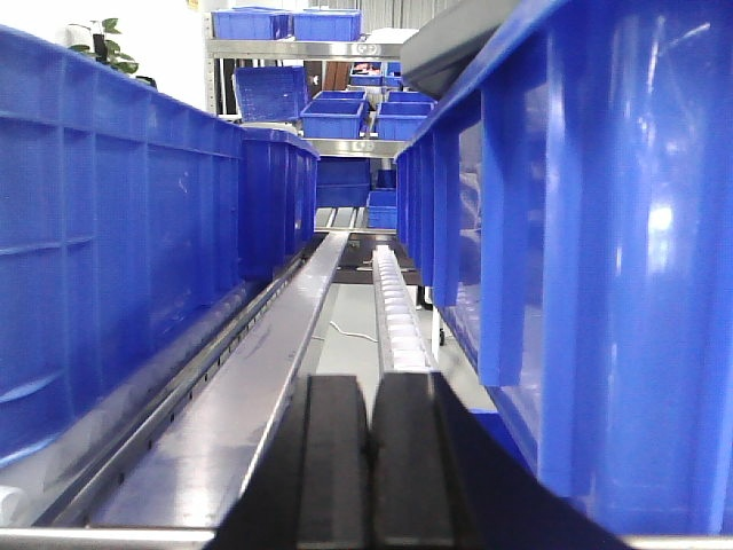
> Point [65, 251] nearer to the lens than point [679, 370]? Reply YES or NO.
NO
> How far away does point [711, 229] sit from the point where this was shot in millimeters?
148 mm
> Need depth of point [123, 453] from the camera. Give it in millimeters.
262 mm
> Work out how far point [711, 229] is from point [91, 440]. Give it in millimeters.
259 mm
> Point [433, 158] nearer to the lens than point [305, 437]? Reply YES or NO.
NO
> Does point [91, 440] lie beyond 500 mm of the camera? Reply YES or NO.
NO
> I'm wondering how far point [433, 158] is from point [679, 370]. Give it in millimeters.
322 mm
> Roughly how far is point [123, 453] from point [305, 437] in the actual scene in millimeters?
209 mm
